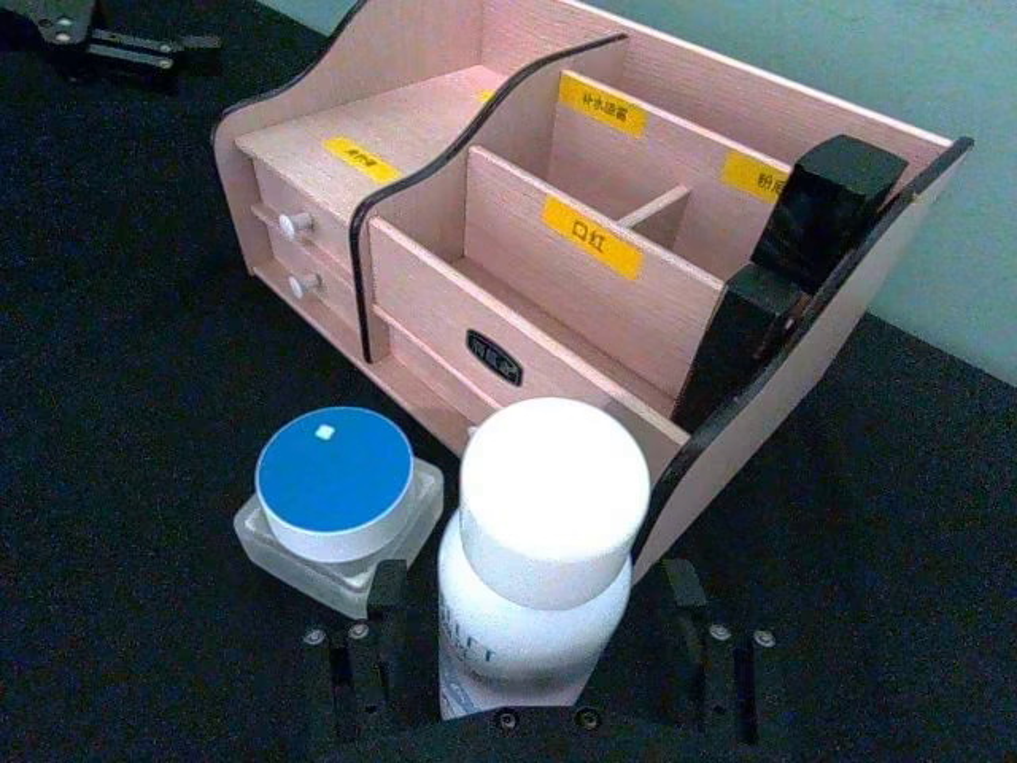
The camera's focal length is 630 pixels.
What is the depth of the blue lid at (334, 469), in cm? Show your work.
True size: about 5.2 cm
Endpoints: (256, 469), (410, 469)
Apparent size = 410 - 256 = 154 px
Depth = focal length * true size / apparent size = 630 * 5.2 / 154 = 21.3 cm
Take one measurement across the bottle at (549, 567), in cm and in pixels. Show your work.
True size: about 4.6 cm
Endpoints: (440, 545), (630, 584)
Apparent size = sqrt((630 - 440)^2 + (584 - 545)^2) = 194 px
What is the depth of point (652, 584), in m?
0.256
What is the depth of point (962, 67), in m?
0.308
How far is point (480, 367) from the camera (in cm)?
25.1
